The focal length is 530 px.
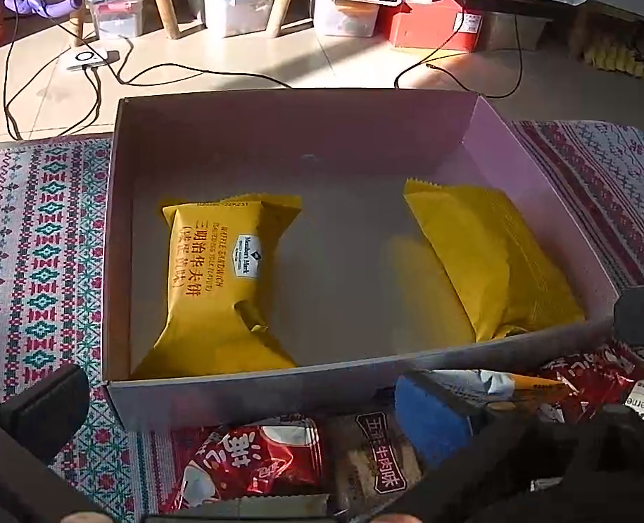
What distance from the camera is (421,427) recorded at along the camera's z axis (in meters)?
0.12

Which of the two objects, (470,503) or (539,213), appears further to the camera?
(539,213)

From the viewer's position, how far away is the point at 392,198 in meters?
0.33

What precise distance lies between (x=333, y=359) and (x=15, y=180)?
226mm

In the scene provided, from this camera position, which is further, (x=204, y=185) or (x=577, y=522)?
(x=204, y=185)

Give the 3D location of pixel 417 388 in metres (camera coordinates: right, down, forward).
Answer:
(0.024, 0.031, 0.124)

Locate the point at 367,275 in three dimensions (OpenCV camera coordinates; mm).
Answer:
(25, 8, 285)

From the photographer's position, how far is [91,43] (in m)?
1.00

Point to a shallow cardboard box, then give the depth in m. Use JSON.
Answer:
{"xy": [117, 264], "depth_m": 0.224}

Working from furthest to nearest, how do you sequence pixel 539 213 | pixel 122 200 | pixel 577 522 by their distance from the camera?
pixel 539 213
pixel 122 200
pixel 577 522

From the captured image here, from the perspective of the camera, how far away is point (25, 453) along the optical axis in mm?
70

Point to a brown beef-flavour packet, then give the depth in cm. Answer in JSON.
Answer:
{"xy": [374, 464], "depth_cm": 19.5}

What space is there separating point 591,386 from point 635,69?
1.55m

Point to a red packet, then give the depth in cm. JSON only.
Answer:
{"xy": [250, 464], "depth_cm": 18.2}

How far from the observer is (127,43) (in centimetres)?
101.9

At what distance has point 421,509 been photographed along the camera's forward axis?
6.7cm

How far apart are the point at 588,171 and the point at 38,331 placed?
41.0 cm

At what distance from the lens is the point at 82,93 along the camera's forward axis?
88.6cm

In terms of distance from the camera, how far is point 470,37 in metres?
1.16

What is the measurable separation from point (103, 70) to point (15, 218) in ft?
2.62
